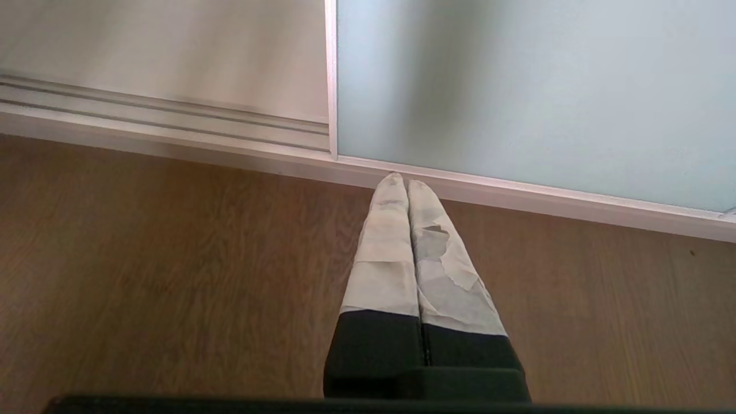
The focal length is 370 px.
- Estimate depth: the point at (636, 248).
- 78.7 cm
- The point at (428, 45) is how far from the camera?
- 48.0 cm
- What is the distance between the point at (91, 33) and the point at (636, 248), measured point to point?
- 128.6 cm
- what is distance of the point at (498, 210) to the camera
- 79.5 cm
- distance from camera to the point at (518, 21)?
- 43.6 cm
- hey which is further back, the point at (710, 188) or the point at (91, 33)
- the point at (91, 33)
